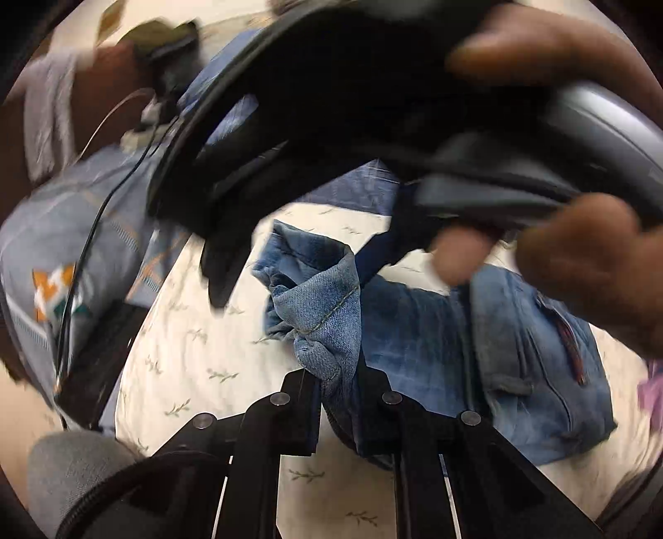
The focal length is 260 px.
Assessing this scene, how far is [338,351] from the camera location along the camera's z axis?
0.338 ft

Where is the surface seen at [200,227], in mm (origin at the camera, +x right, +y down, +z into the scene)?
(-51, -21, 87)

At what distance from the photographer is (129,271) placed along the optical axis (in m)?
0.273

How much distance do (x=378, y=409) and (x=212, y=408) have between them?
165mm

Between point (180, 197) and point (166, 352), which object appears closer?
point (180, 197)

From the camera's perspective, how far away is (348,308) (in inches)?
4.41

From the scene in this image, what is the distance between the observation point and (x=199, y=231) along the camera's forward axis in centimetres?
8.8

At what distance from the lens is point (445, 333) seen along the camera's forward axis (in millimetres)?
178

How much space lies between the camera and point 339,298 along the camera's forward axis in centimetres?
11.2

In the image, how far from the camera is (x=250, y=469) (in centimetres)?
4.6

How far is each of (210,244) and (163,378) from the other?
0.571 ft

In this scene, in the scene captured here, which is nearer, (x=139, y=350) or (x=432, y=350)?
(x=432, y=350)

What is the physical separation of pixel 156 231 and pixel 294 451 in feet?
1.304

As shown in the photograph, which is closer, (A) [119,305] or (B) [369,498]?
(B) [369,498]

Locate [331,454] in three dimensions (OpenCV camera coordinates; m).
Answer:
(-0.002, 0.126, 0.158)

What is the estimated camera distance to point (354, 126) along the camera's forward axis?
0.185 feet

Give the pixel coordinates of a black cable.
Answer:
(99, 215)

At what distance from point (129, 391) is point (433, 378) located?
26.0cm
